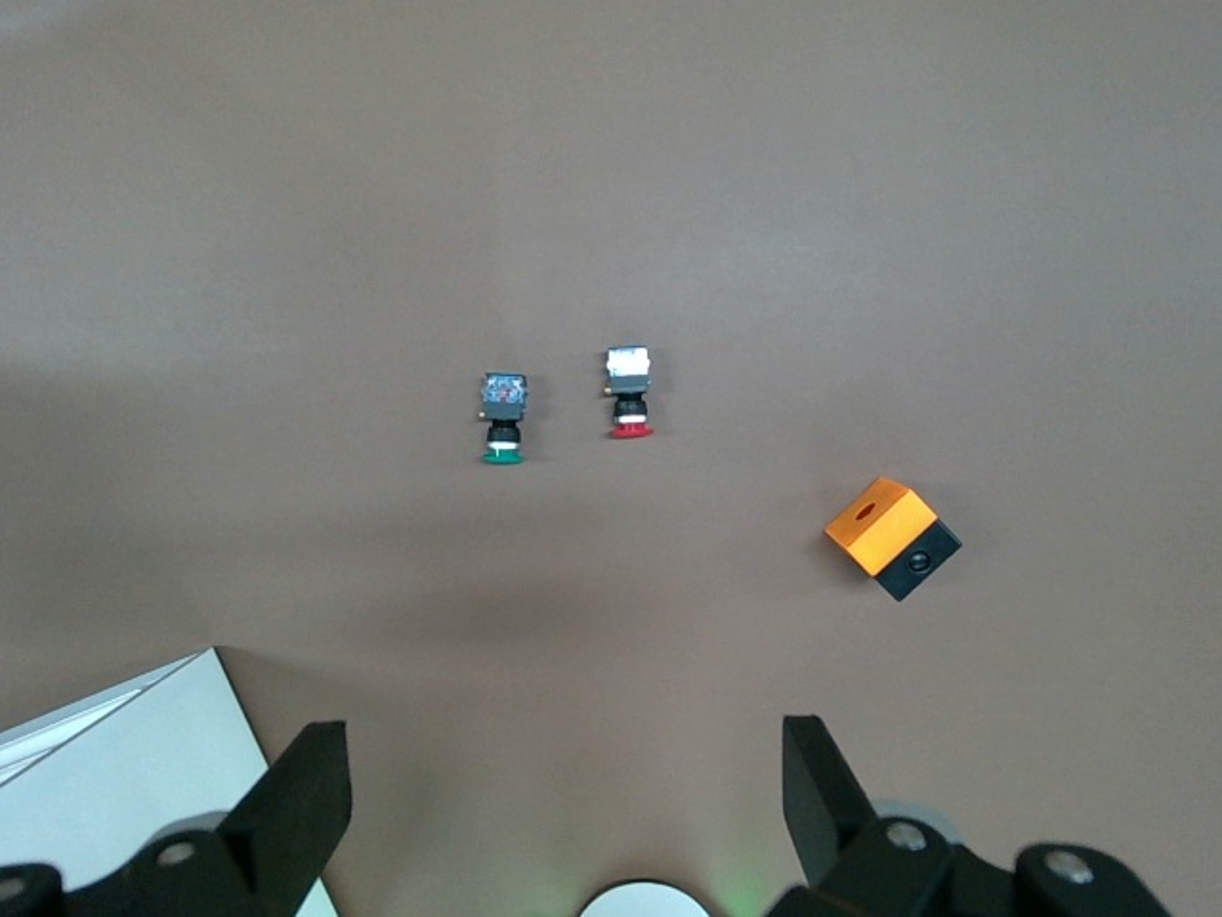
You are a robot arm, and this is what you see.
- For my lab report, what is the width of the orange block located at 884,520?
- Close to 69 mm.
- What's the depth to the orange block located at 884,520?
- 602 mm or so.
